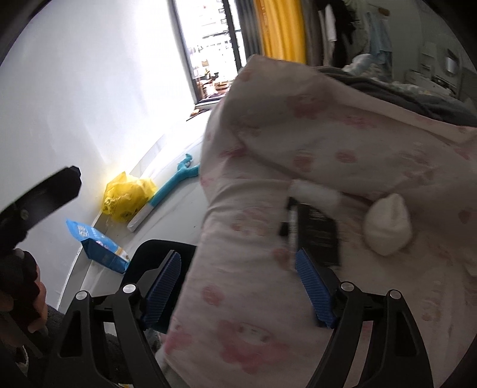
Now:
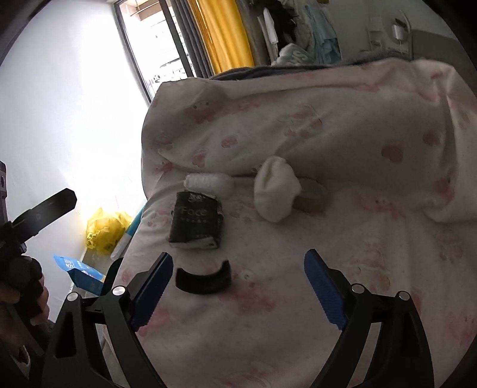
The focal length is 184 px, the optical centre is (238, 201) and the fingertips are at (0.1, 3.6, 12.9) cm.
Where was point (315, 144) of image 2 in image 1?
[424, 192]
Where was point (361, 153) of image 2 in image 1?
[447, 209]
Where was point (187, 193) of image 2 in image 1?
[305, 207]
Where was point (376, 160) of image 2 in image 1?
[452, 217]
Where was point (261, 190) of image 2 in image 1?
[388, 227]
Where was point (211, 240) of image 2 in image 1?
[336, 268]
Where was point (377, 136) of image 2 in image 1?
[461, 201]
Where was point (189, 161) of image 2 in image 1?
[288, 160]
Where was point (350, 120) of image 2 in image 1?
[451, 181]
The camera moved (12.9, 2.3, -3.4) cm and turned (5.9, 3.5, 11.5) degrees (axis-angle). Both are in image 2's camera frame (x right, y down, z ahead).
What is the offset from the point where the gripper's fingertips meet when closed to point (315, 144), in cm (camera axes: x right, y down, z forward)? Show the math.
Same point in image 1: (424, 192)
Lens distortion: too large to triangulate
Estimated depth: about 18.5 cm
Right of the camera: about 8.6 cm
Down from the camera: about -6.3 cm
From the fingertips = (right, down, depth) - fingertips = (8.6, -6.3, 18.5) - (0.1, 3.6, 12.9) = (8.5, -9.9, 5.6) cm
Between the fingers? no
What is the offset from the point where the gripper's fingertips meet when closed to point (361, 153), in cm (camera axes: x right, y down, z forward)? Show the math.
Same point in image 1: (447, 209)
Lens distortion: too large to triangulate
Estimated depth: about 16.6 cm
Right of the camera: about 13.7 cm
Down from the camera: about -5.3 cm
From the fingertips = (right, down, depth) - fingertips = (13.7, -5.3, 16.6) - (0.1, 3.6, 12.9) = (13.6, -8.9, 3.7) cm
Between the fingers? no
